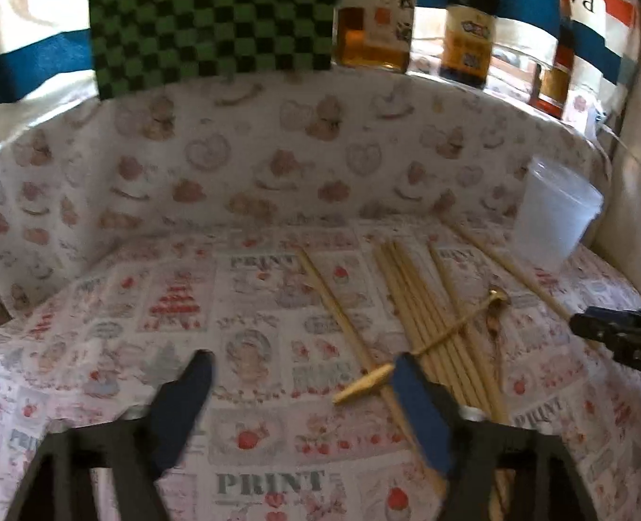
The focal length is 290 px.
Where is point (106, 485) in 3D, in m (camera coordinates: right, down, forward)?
(-0.112, 0.119, 0.086)

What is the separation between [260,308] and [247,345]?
32 mm

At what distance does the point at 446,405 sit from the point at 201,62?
0.229 metres

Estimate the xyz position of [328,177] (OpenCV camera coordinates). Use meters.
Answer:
(0.008, -0.074, 0.253)

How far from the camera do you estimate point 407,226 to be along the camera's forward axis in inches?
11.31

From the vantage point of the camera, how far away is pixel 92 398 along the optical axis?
12.4 centimetres

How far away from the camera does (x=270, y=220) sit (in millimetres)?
273

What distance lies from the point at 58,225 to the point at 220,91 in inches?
8.36

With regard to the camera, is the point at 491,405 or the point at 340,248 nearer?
the point at 491,405

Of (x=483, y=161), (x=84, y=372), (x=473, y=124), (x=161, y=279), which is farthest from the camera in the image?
(x=483, y=161)

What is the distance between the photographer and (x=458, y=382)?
0.155 metres

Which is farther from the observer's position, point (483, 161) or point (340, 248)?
point (483, 161)

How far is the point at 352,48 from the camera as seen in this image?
199 mm

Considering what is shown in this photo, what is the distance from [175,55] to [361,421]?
0.839 feet

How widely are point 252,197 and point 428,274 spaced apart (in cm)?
16.6

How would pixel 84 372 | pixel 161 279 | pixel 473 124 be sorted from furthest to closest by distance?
pixel 473 124 > pixel 161 279 > pixel 84 372

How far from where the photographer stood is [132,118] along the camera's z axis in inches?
6.80

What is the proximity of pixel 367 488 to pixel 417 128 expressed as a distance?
0.903 feet

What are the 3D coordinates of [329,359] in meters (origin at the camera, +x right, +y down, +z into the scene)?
(0.006, 0.059, 0.168)

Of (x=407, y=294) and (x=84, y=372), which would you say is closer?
(x=84, y=372)

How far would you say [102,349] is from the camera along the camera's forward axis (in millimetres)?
152

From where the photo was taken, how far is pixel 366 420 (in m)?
0.138

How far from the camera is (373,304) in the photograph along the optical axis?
0.204 meters
